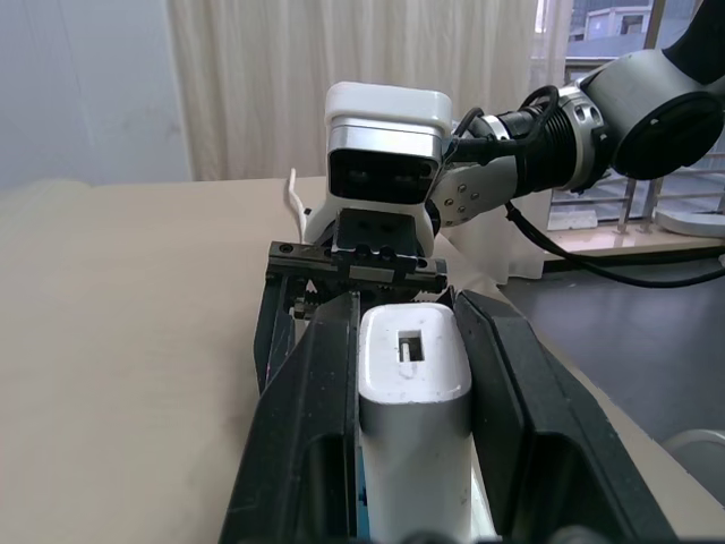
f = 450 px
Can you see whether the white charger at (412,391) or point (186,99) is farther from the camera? point (186,99)
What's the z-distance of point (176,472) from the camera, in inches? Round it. 7 in
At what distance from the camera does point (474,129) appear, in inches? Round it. 11 in
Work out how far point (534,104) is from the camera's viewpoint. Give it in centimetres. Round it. 30 cm
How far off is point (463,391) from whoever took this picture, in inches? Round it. 3 in
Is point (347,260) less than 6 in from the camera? no
